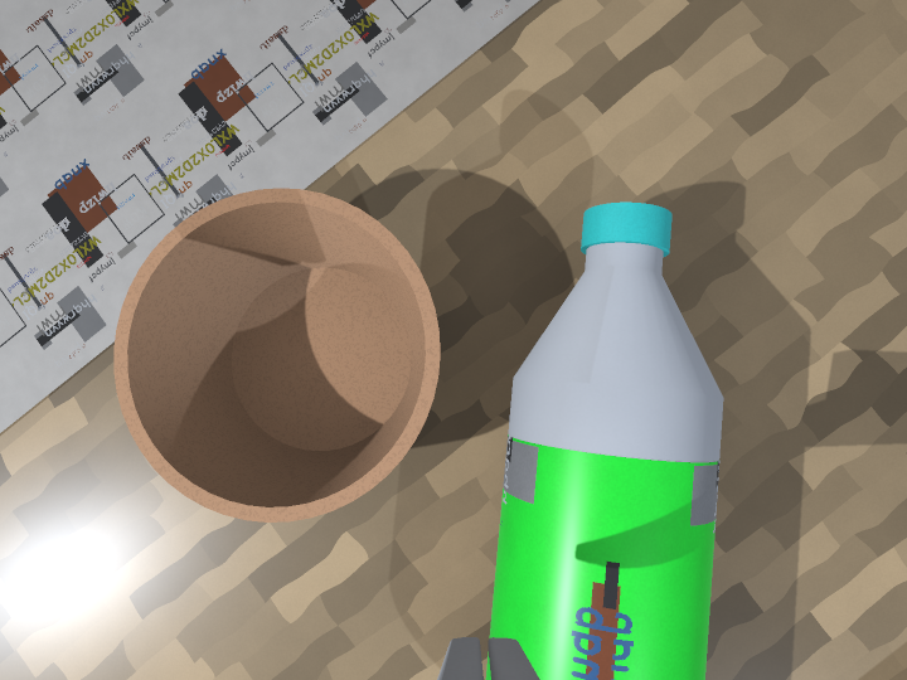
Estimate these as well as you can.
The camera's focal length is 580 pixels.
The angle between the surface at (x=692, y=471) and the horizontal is 33 deg.
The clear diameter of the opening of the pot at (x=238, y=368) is 0.100 m.
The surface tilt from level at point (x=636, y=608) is 7 deg.
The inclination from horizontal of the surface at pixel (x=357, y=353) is 0 deg.
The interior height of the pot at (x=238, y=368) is 0.051 m.
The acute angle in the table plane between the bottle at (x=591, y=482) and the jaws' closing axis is 85 deg.
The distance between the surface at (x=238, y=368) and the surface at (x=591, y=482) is 0.154 m.
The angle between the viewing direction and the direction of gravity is 6 deg.
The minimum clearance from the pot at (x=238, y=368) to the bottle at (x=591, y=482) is 0.027 m.
